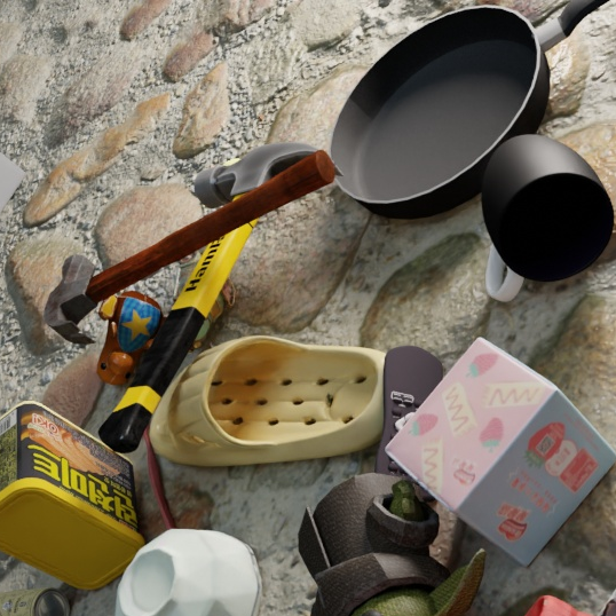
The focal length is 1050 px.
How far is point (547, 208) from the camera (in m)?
0.715
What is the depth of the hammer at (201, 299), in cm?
86.3
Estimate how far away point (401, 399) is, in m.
0.740
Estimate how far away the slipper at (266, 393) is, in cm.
82.6
